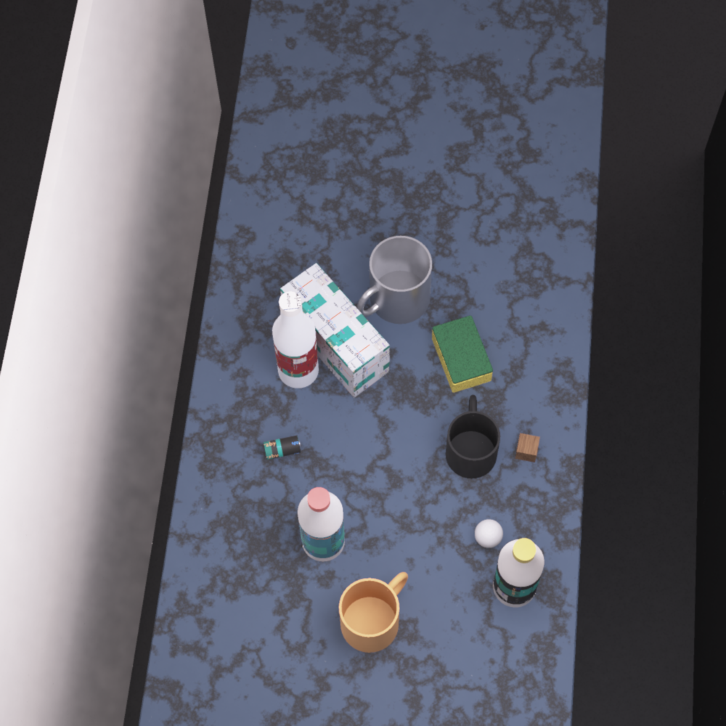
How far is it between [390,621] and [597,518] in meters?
0.932

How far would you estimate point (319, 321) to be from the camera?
234.4cm

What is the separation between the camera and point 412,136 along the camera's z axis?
2.580 meters

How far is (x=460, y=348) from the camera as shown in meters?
2.389

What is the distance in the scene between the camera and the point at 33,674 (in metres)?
2.232

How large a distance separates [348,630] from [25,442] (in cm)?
49.4

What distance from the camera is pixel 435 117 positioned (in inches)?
102.09

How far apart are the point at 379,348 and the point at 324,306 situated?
104mm

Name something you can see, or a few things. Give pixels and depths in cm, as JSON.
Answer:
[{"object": "bottle", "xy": [321, 525], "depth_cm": 217.4}]

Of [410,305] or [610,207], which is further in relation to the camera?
[610,207]

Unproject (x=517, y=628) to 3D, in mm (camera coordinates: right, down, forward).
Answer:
(213, 367, 2261)

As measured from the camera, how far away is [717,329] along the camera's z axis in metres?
3.049

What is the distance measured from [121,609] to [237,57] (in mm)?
1293

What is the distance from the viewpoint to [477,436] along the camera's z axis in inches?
93.33

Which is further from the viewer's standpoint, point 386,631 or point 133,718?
point 133,718

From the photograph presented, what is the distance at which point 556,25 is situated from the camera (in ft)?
8.729

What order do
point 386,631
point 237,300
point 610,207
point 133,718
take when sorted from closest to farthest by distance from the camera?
1. point 386,631
2. point 237,300
3. point 133,718
4. point 610,207

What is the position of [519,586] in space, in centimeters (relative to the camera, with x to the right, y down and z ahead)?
(20.8, 29.7, 217.6)
